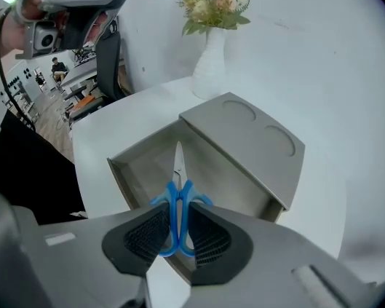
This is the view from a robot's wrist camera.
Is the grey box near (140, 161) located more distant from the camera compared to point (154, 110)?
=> no
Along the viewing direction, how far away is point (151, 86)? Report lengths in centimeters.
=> about 63.3 centimeters
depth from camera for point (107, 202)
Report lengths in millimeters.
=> about 143 millimeters
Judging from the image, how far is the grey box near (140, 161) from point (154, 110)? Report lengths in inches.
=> about 6.4 inches
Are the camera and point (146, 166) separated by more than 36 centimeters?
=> no
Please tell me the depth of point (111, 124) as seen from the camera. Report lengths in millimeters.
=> about 237 millimeters
